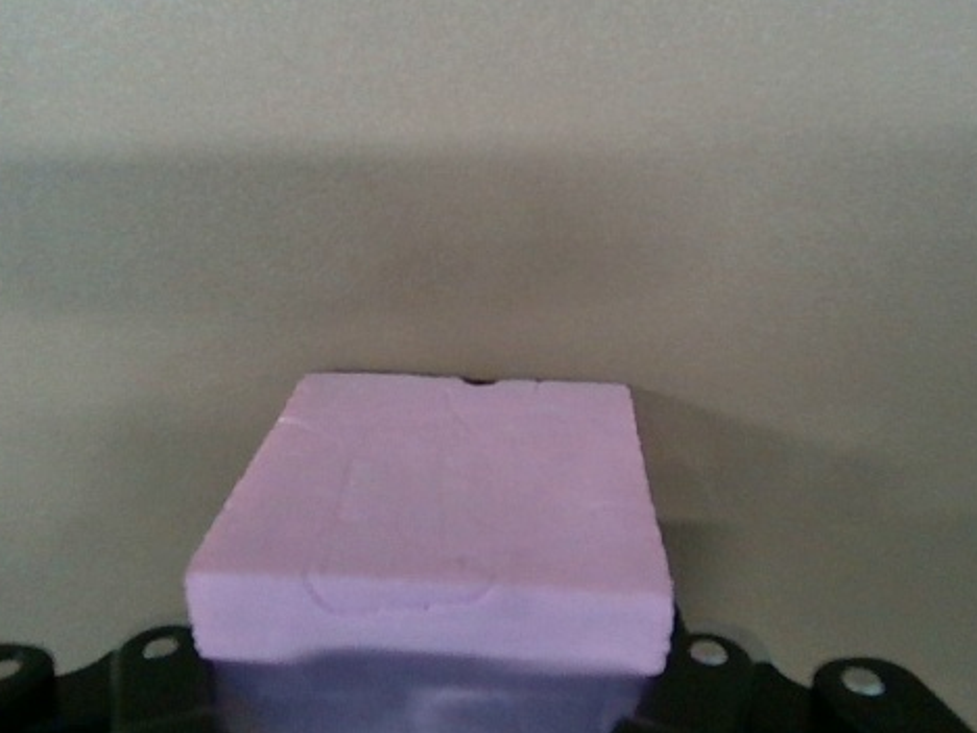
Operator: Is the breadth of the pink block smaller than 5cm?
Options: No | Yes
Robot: No
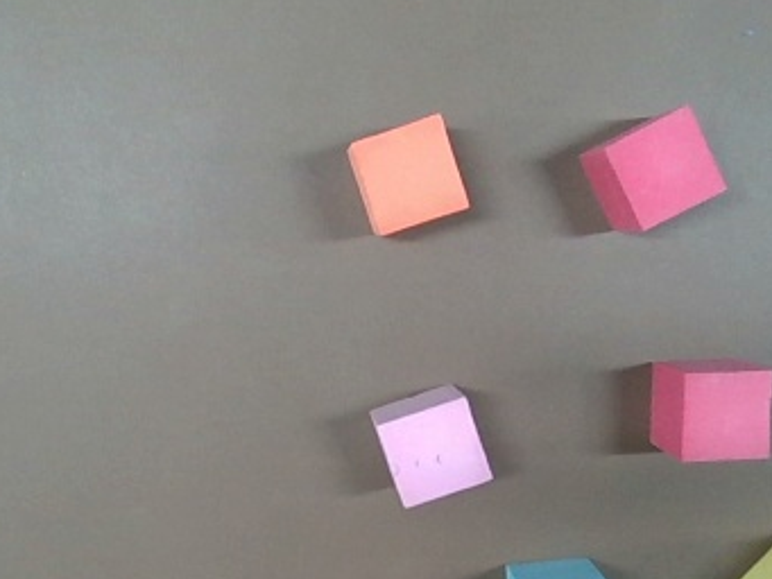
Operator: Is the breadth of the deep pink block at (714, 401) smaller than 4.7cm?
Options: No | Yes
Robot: No
